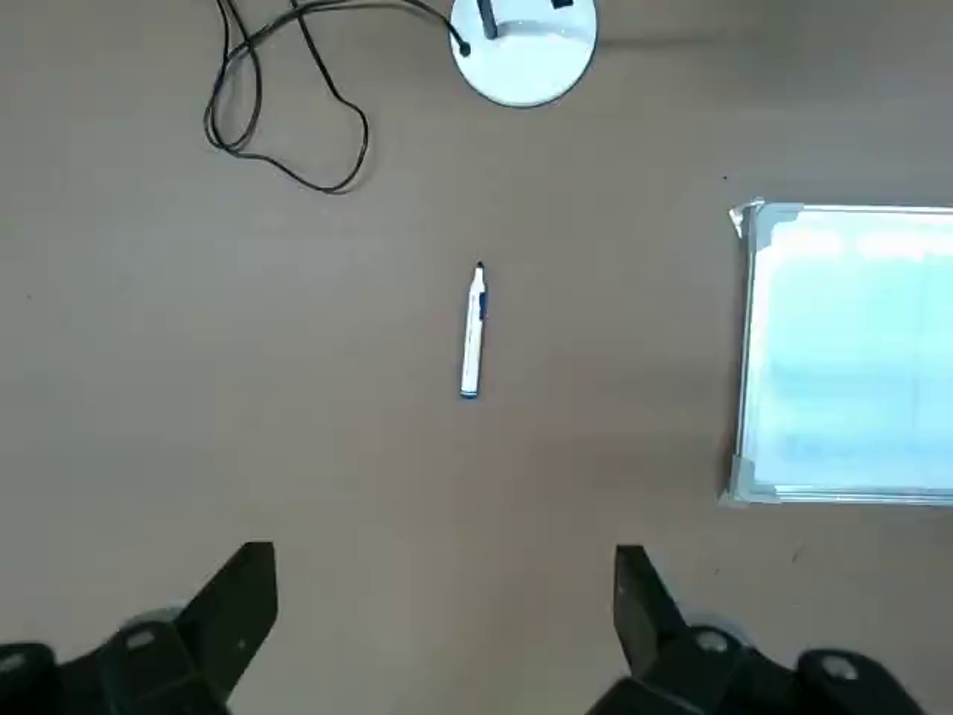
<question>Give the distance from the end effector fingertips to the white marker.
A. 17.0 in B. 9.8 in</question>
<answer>A. 17.0 in</answer>
